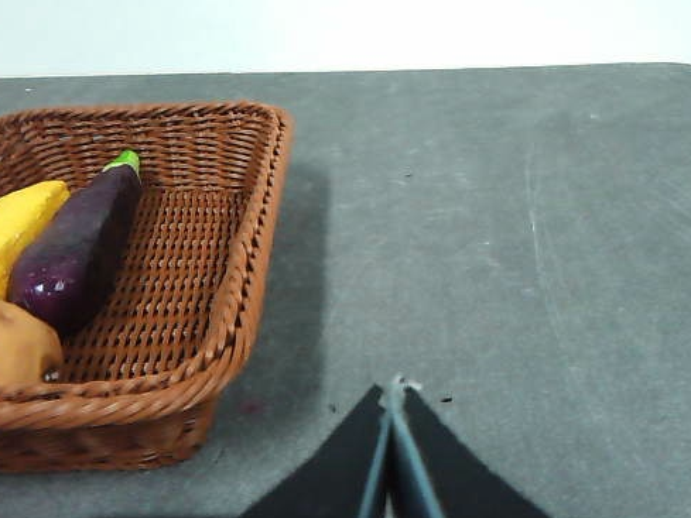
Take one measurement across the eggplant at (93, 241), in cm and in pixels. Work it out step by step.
Physical size ≈ 4.1 cm
Edges: (55, 215), (121, 261)
Size in the image = √((121 − 55)² + (261 − 215)²) = 80 px
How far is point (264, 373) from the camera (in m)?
0.308
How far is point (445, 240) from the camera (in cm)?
41.1
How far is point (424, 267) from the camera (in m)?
0.386
